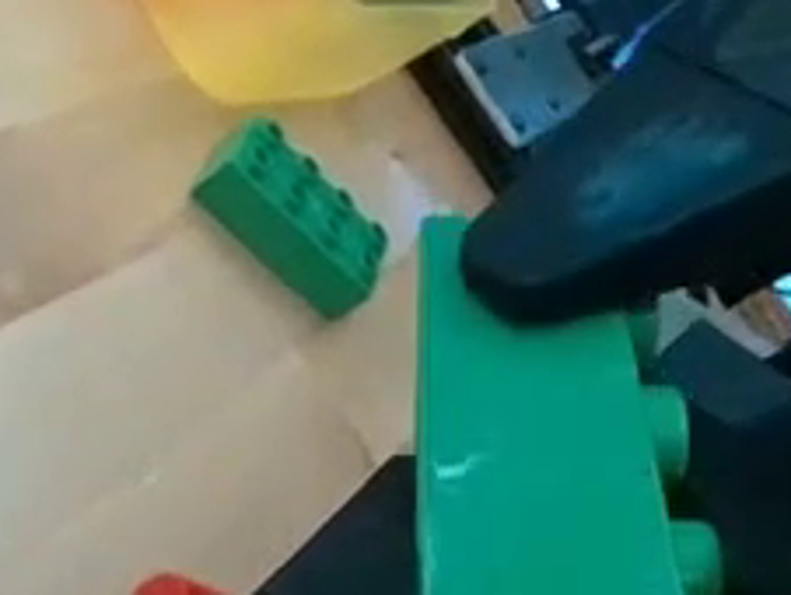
1. What would a ruler say the green brick at pixel <264, 190> is, lengthwise? [inches]
2.6 inches
2. For my lab report, what is the width of the green brick at pixel <264, 190>? [inches]
1.3 inches
3. How far is the green brick at pixel <264, 190> from me, looking through this camera? [inches]
13.7 inches
